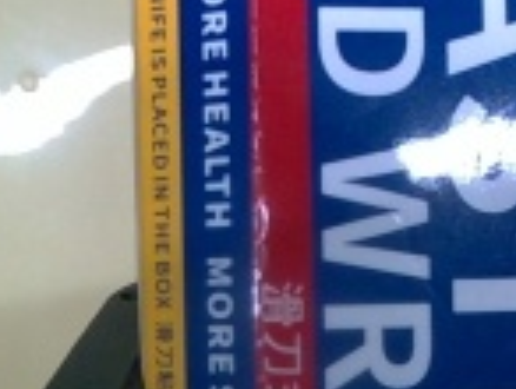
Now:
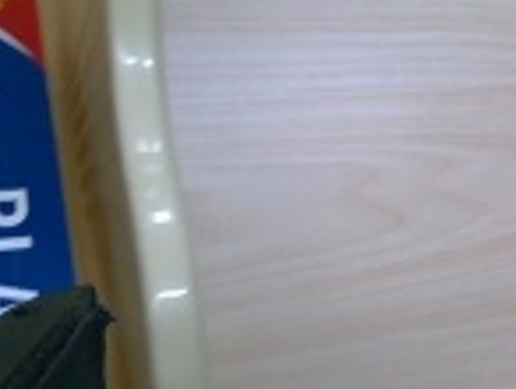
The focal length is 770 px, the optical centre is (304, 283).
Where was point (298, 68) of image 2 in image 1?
hidden
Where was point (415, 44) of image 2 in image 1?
out of view
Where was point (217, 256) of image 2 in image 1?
hidden
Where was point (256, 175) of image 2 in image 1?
hidden
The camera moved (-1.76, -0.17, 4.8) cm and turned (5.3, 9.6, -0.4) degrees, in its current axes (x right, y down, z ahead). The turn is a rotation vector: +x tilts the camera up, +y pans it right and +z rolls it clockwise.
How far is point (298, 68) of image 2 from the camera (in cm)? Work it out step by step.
In image 1: hidden, so can't triangulate
Depth by eye ~ 30.8 cm
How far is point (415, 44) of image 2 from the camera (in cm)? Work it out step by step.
In image 1: out of view, so can't triangulate
Depth by eye ~ 32.5 cm
